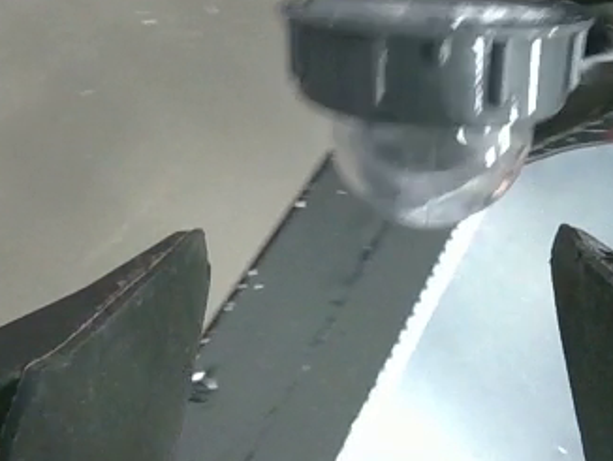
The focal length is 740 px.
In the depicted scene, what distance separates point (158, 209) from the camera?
0.401 meters

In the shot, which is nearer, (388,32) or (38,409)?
(38,409)

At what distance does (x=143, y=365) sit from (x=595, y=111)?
6.41 inches

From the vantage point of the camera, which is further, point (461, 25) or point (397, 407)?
point (397, 407)

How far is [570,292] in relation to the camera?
0.439 ft

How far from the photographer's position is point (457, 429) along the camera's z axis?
20.38 inches

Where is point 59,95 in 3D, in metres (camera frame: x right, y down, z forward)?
(-0.122, -0.068, 0.371)

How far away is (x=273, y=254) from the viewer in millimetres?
441

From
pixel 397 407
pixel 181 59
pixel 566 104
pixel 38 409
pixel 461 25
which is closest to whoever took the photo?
pixel 38 409

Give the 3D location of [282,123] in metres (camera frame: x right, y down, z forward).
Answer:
(-0.014, -0.066, 0.451)

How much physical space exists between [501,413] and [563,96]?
435mm

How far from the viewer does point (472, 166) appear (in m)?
0.149

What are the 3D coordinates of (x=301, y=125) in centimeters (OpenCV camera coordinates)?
(-0.3, -6.7, 46.0)

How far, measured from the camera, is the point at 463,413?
523 mm

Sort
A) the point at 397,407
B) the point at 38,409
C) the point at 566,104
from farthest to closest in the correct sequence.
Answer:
the point at 397,407
the point at 566,104
the point at 38,409

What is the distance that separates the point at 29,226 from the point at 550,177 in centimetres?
42.4

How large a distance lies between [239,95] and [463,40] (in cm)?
31.0

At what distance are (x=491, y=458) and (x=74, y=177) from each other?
35.2cm

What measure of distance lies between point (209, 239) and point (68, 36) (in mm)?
130

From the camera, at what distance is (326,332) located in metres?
0.456

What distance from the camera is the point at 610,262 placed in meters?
0.120

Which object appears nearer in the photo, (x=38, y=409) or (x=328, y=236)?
(x=38, y=409)

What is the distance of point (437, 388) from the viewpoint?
510 mm
